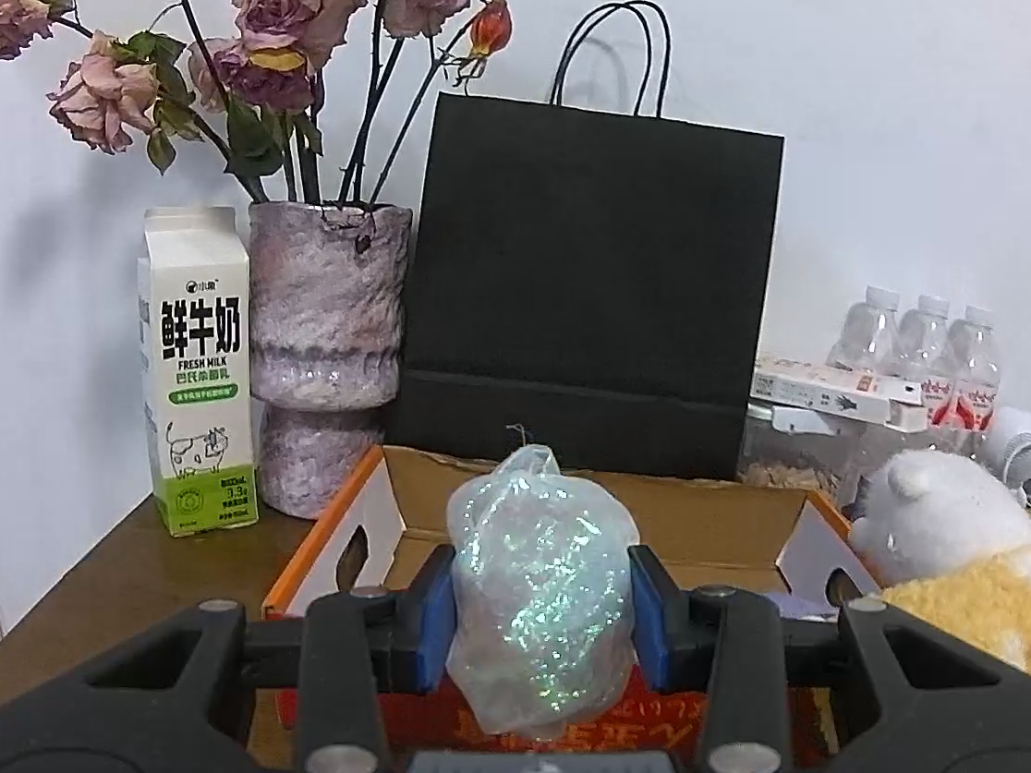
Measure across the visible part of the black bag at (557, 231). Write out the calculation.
Real size ~ 25.0 cm
Endpoints: (420, 213), (769, 259)
Size in pixels = sqrt((769 - 420)**2 + (259 - 213)**2) = 352 px
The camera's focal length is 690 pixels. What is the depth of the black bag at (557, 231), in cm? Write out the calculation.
Distance = focal length * real size / size in pixels = 690 * 25.0 / 352 = 49.0 cm
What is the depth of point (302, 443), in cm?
49.9
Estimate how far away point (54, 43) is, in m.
0.501
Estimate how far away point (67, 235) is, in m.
0.553
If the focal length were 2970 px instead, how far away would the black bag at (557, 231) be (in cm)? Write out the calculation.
Distance = focal length * real size / size in pixels = 2970 * 25.0 / 352 = 210.9 cm
